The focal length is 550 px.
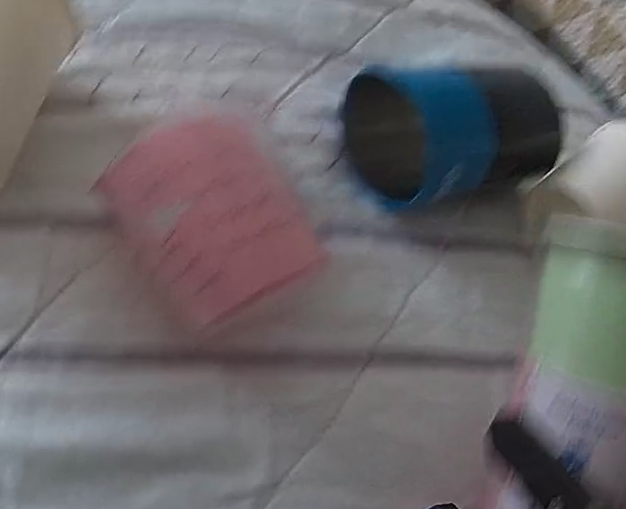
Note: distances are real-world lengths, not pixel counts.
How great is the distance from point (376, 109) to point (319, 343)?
112 millimetres

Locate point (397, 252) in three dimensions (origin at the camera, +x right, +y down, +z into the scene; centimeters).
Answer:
(3.9, -0.2, 25.3)

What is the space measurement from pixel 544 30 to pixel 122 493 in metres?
1.289

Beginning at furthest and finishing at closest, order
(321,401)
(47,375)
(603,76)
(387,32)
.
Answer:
1. (603,76)
2. (387,32)
3. (321,401)
4. (47,375)

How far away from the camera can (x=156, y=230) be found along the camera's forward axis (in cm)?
17.4

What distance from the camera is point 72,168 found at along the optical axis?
221 millimetres

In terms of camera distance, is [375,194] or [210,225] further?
[375,194]

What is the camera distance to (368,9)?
353mm

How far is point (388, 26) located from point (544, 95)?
127 mm

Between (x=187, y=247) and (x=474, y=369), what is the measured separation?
13.9 cm

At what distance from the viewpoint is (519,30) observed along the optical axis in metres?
0.417

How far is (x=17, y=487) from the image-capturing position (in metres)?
0.152

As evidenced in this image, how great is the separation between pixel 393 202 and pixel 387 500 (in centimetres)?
13.1

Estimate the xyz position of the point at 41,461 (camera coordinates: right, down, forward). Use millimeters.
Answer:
(-90, 69, 160)

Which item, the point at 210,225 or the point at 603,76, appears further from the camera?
the point at 603,76

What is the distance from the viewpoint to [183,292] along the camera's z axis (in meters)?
0.174

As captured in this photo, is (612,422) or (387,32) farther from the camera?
(387,32)

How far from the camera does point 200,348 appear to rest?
20.0 centimetres

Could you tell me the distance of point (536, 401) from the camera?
169 mm

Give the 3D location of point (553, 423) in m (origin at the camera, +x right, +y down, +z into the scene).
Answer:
(0.081, 0.050, 0.161)

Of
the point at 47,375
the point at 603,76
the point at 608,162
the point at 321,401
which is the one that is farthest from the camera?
the point at 603,76

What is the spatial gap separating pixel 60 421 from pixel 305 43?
0.246 metres

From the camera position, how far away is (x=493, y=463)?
0.216m
